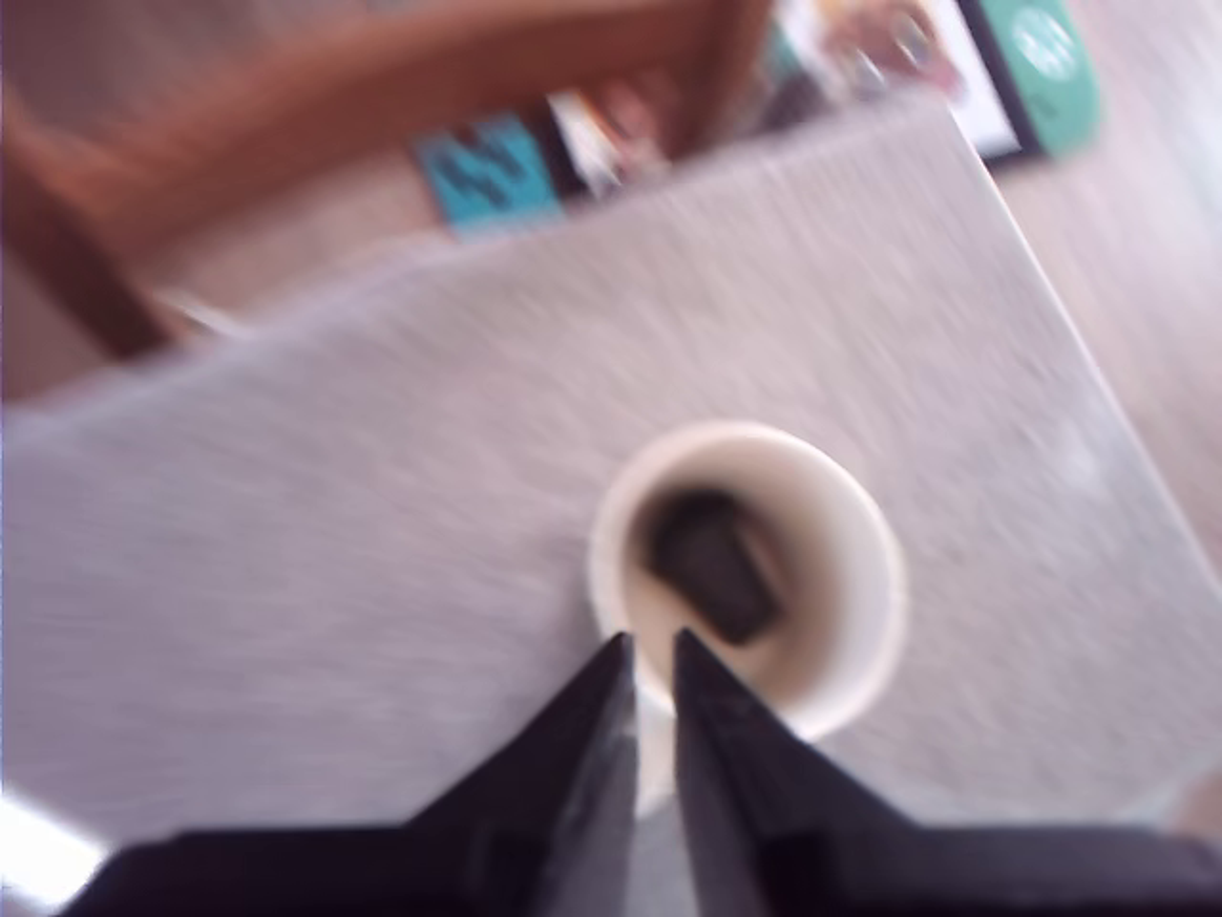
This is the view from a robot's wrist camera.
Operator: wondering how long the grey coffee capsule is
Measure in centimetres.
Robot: roughly 5.5 centimeters
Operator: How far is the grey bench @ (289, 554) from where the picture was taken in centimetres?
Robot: roughly 28.4 centimeters
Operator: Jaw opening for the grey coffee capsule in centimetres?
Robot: roughly 3.1 centimeters
